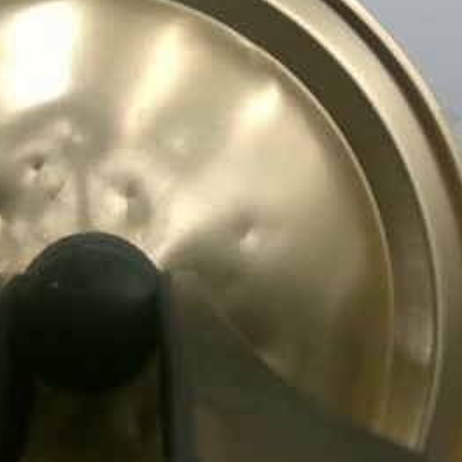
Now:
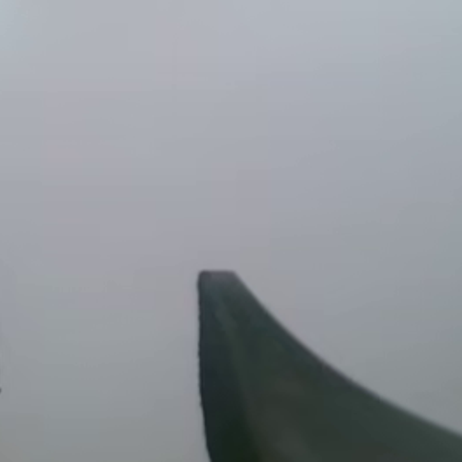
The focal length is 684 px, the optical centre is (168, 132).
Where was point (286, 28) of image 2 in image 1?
hidden
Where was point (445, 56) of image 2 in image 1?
hidden
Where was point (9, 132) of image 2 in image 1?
out of view
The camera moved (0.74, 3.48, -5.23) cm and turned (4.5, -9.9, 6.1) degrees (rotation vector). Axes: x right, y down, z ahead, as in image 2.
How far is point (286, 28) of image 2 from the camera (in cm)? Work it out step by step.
Same point in image 1: hidden, so can't triangulate
Depth by eye ≈ 44.7 cm
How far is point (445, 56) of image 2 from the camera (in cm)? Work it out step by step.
Same point in image 1: hidden, so can't triangulate
Depth by eye ≈ 43.2 cm
